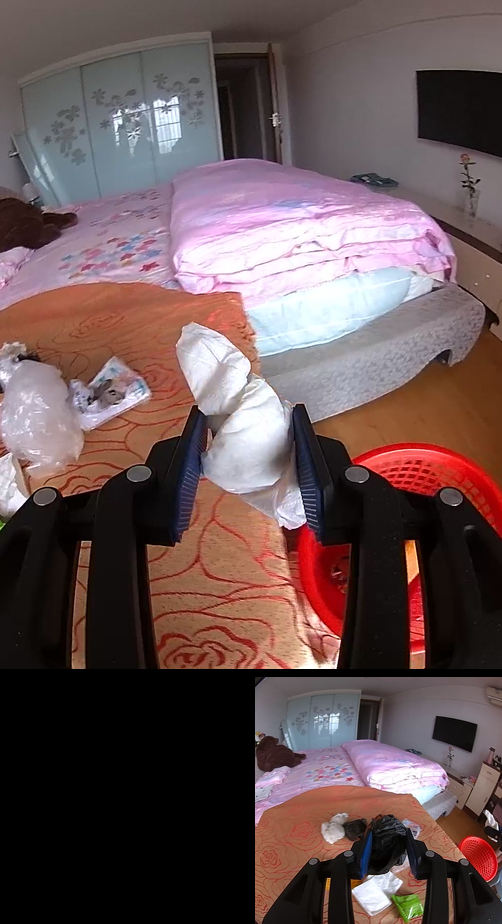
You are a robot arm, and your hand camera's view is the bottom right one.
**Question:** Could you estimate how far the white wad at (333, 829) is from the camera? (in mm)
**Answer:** That's 234 millimeters.

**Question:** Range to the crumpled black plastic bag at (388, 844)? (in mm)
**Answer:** The depth is 104 millimeters.

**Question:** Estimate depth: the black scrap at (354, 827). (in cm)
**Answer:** It's roughly 24.3 centimeters from the lens.

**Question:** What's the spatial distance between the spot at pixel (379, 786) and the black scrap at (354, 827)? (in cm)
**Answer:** Estimated: 52.1 centimeters.

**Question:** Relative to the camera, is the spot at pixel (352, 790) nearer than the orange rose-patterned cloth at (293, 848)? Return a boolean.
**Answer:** false

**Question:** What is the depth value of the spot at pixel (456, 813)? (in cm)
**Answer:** About 134.5 centimeters.

